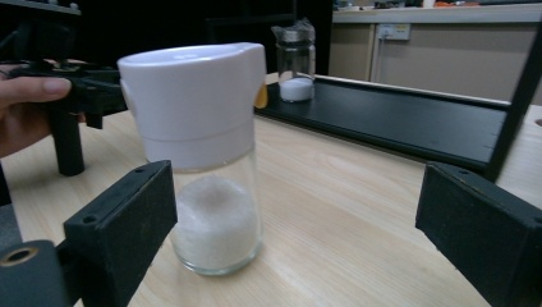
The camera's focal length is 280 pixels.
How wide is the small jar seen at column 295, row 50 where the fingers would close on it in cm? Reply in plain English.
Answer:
The small jar seen at column 295, row 50 is approximately 5.7 cm in width.
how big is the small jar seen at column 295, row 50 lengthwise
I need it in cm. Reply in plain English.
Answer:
Along its longest axis, the small jar seen at column 295, row 50 measures 10.9 cm.
